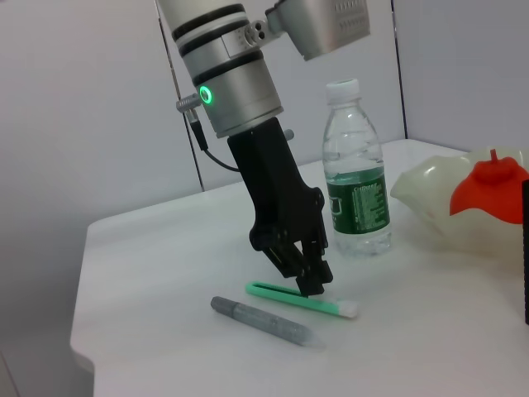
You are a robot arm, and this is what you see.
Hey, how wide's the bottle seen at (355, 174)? I'd say 0.058 m.
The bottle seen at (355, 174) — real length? Estimated 0.176 m.
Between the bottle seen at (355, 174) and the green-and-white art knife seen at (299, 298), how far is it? That's roughly 0.133 m.
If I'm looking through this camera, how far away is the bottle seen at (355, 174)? Close to 0.488 m.
